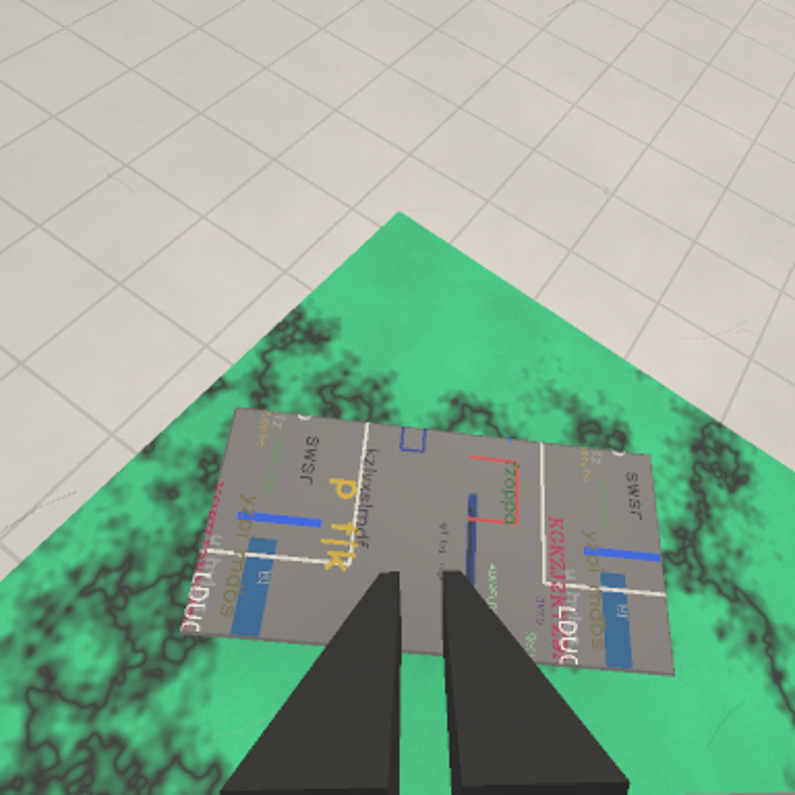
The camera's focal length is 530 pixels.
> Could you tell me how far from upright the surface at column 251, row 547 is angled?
90 deg.
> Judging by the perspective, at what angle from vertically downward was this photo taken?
25 deg.
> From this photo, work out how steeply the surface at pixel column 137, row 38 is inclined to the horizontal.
0 deg.
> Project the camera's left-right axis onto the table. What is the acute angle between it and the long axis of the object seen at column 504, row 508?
5 deg.
